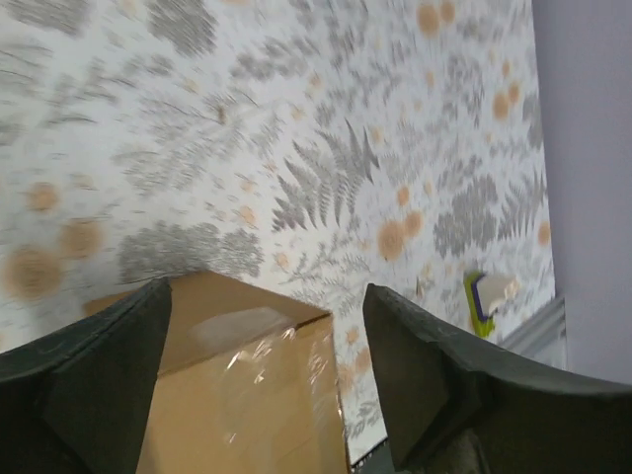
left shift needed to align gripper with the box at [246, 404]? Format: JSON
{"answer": true}
